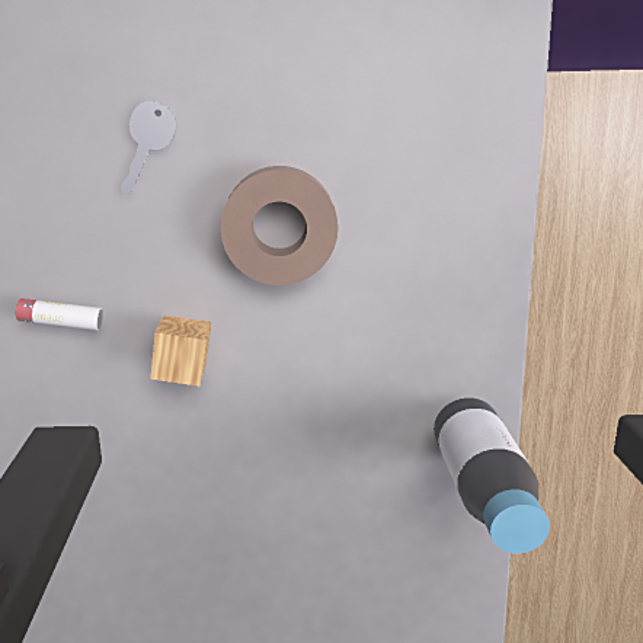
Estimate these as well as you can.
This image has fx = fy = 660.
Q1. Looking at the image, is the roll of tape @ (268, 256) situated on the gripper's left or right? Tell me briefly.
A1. The answer is left.

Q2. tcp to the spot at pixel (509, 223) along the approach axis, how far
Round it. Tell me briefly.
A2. 26 cm along the approach axis.

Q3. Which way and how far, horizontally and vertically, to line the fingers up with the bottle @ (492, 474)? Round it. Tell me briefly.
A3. 10 cm right and 13 cm down.

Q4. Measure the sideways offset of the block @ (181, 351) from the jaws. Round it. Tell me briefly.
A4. Maybe 7 cm left.

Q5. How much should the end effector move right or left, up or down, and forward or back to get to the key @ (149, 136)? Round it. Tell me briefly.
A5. Shift 9 cm left, 4 cm up and 27 cm forward.

